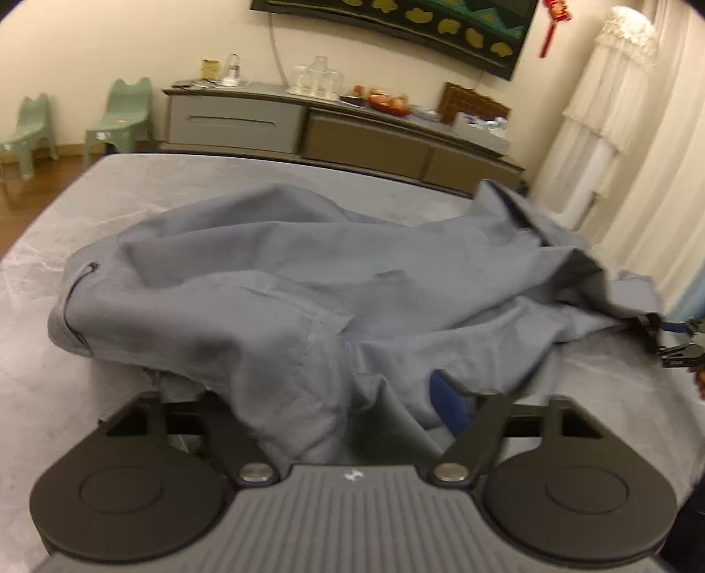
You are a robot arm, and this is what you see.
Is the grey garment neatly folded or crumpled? Crumpled and spread out
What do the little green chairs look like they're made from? Plastic
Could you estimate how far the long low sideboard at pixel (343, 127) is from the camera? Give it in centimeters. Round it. 127cm
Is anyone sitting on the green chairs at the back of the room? No, the green chairs are empty.
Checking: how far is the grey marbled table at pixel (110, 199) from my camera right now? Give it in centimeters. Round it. 34cm
